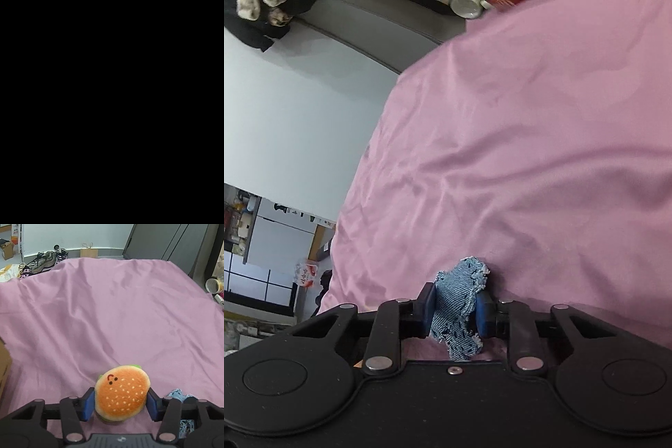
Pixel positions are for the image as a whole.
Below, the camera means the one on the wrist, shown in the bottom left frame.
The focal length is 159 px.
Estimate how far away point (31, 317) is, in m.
0.20
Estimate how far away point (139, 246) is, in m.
1.12
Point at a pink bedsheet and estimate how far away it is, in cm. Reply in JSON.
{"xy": [122, 313], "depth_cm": 25.0}
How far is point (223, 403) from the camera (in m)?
0.21
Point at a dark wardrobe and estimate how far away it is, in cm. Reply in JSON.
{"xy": [165, 234], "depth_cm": 87.2}
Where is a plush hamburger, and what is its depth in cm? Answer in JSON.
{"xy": [122, 394], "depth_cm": 13.3}
